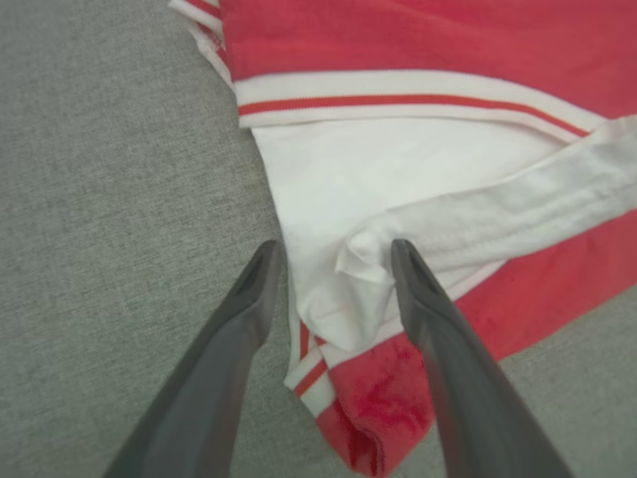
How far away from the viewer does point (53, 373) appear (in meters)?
0.114

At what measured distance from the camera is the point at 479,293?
0.123 meters

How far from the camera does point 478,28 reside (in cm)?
13.3

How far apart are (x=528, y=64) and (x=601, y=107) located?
3.8 centimetres

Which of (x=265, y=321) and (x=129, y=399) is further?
(x=129, y=399)

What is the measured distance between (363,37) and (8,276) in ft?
0.536

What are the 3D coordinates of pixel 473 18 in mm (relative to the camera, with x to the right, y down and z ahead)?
(68, -97, 134)

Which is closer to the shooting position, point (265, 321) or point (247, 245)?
point (265, 321)

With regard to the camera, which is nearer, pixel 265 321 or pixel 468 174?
pixel 265 321

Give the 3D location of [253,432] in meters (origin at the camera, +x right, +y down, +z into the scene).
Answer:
(-0.023, 0.069, 0.117)

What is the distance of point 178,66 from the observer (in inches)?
5.25

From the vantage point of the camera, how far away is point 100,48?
0.133 meters

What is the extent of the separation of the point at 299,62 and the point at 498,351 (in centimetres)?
13.6

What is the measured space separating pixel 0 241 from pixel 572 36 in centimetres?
25.6

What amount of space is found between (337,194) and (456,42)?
0.275ft

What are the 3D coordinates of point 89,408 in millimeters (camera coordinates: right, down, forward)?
(-80, 60, 113)

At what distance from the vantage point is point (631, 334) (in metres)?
0.133

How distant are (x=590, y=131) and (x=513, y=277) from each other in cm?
6.6

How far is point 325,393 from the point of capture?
116 millimetres

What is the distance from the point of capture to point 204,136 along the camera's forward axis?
5.07 inches

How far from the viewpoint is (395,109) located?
123 mm
